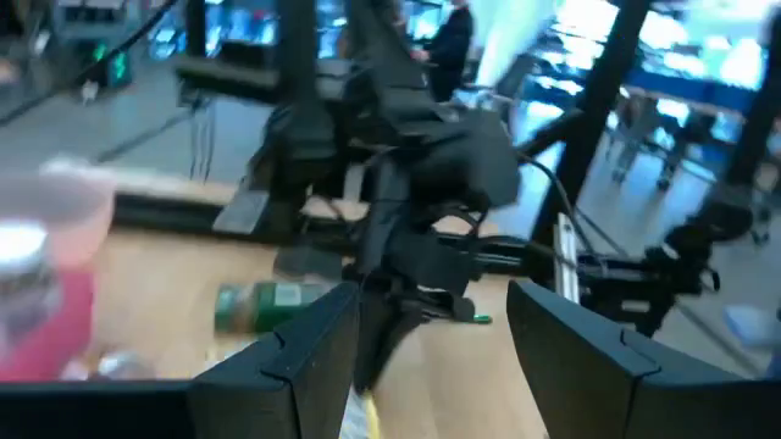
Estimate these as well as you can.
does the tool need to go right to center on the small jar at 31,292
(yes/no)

no

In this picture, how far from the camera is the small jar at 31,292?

272 mm

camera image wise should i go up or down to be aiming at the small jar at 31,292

down

